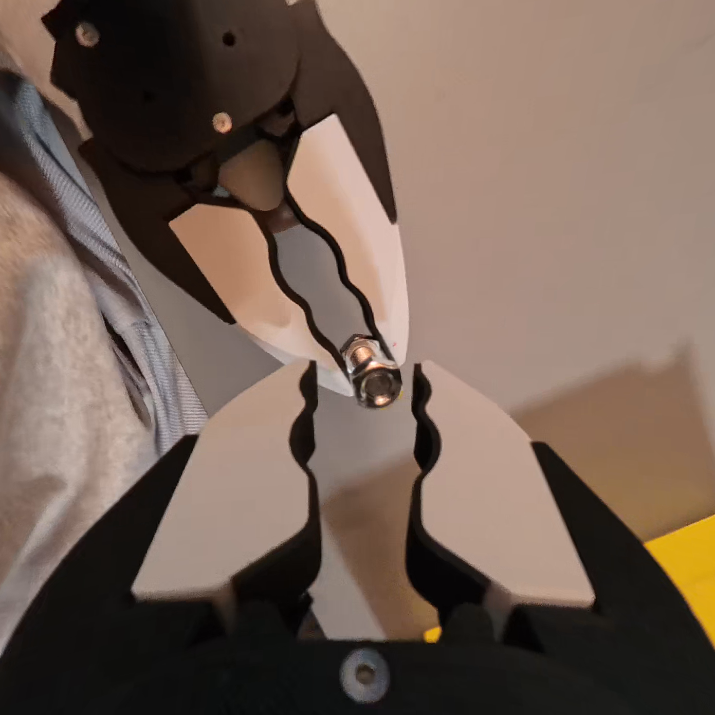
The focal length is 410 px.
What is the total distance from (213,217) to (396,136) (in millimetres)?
160

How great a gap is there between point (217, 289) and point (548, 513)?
12.9 cm

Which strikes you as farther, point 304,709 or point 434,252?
point 434,252

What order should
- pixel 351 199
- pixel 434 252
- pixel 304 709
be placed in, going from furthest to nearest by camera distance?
pixel 434 252 > pixel 351 199 > pixel 304 709

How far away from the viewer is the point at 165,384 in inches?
14.08

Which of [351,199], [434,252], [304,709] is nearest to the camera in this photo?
[304,709]

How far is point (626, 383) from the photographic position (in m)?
0.292

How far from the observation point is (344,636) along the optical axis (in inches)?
12.43

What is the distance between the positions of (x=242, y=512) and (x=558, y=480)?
6.3 cm

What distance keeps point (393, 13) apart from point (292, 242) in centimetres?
13.9

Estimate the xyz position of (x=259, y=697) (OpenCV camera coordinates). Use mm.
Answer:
(-11, 40, 45)

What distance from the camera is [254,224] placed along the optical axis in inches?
5.93

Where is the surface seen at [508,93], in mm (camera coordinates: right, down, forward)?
(92, -158, 261)

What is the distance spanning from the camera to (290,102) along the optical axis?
148 millimetres

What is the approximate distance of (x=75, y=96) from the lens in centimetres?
13.8

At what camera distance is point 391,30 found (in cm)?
25.4

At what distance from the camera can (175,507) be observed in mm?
75

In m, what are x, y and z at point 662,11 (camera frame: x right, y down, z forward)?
(0.181, -0.203, 0.257)

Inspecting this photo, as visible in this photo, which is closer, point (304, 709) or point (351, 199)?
point (304, 709)

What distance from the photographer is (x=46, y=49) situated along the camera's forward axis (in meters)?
0.172

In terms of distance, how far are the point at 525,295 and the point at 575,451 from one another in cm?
12.2

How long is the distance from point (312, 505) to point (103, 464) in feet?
0.862

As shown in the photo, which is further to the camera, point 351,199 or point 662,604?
point 351,199
